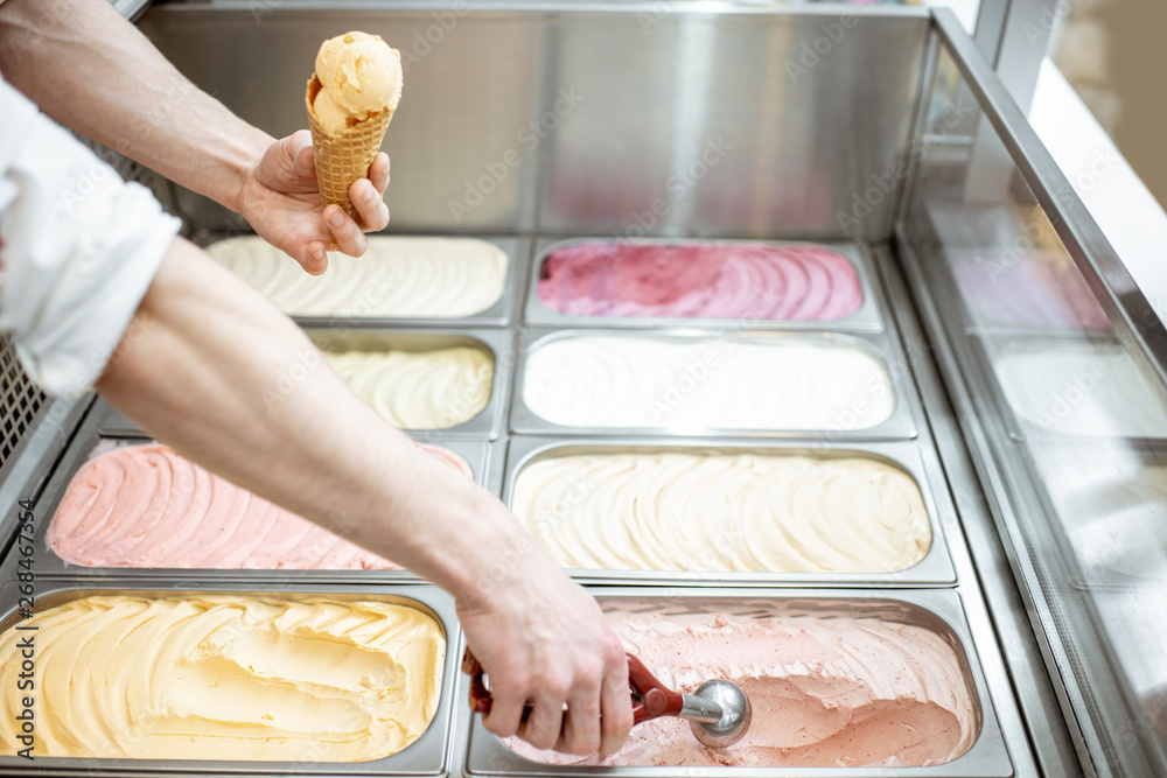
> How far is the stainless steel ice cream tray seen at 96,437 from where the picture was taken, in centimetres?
about 108.2 cm
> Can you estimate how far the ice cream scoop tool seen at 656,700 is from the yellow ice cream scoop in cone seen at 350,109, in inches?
about 16.8 in
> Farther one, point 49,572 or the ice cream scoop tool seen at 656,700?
point 49,572
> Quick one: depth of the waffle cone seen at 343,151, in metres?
about 0.873 m
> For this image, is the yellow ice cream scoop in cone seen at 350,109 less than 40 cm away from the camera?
no
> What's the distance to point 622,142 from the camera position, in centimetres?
about 130.1 cm
